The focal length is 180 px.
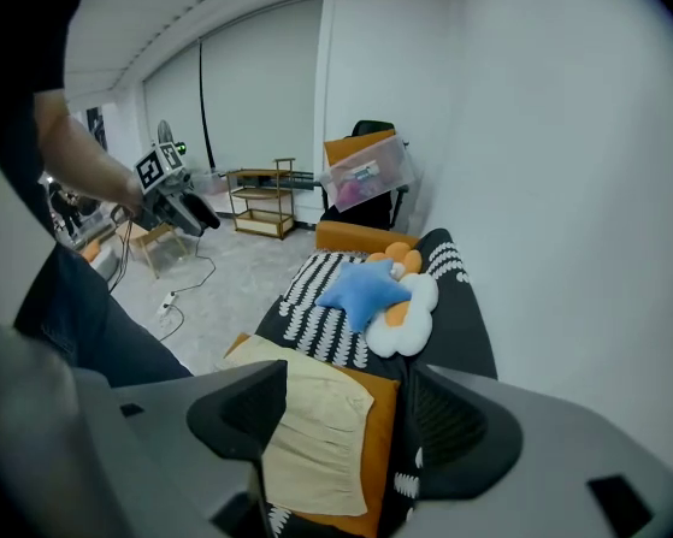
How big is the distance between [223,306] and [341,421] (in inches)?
48.20

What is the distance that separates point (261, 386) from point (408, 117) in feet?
5.880

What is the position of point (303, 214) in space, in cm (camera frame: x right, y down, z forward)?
(-38.5, -63.5, 208.6)

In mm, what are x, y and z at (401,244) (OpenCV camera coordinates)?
(328, -124, 879)

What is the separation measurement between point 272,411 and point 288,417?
35.1cm

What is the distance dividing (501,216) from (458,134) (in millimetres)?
812

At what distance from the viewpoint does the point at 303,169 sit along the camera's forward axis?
1844 millimetres

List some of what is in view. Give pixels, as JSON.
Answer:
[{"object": "orange cushion", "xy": [383, 448]}]

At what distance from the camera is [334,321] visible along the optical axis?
2.183 ft

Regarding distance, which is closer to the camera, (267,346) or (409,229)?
(267,346)

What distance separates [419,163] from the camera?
1336 mm

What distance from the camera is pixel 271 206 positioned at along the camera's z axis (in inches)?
84.72

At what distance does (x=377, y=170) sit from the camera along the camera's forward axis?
1.063 meters

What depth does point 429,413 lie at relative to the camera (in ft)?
0.190

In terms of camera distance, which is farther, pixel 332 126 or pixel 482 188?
pixel 332 126

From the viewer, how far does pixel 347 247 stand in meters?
1.031

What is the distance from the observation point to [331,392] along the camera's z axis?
14.48 inches

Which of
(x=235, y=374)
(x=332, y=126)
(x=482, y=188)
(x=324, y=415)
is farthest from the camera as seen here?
(x=332, y=126)
